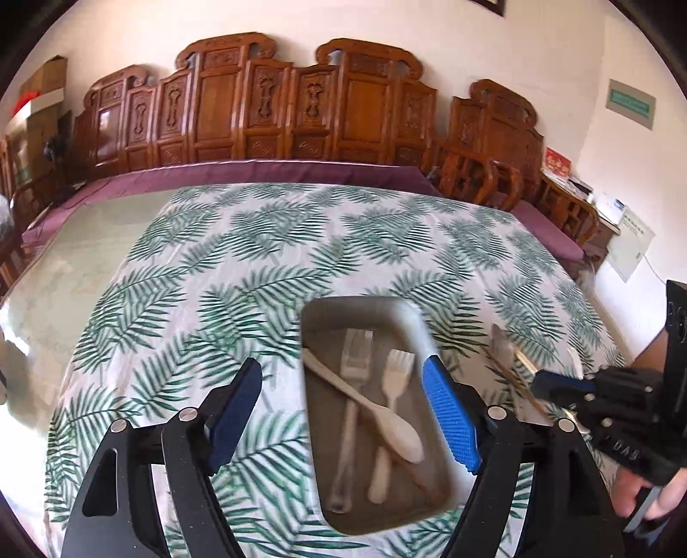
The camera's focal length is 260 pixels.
* **deeper object, point 308,165 vs point 178,258:** point 308,165
* **sensor-to-grey rectangular tray at 318,450 distance:** 7.8 inches
* **3D dist the white plastic spoon at 386,423 to point 305,457:** 3.0 inches
* **the leaf-print tabletop at 180,301 distance from lens:** 11.5 inches
